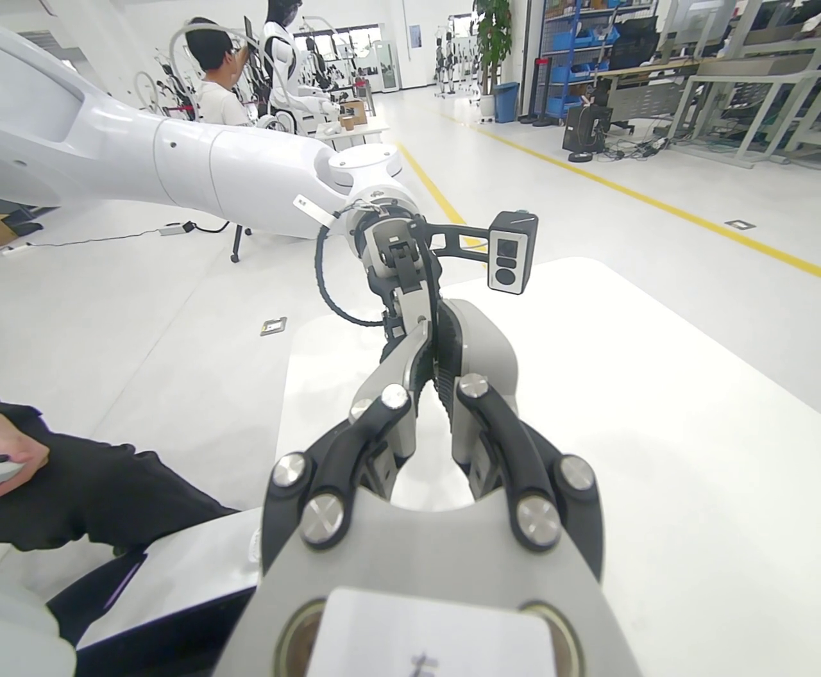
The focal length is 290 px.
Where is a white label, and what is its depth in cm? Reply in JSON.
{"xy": [369, 633], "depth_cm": 4.4}
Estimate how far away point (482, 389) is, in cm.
8.5
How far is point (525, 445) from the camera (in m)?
0.072
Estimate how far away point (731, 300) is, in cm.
138.7
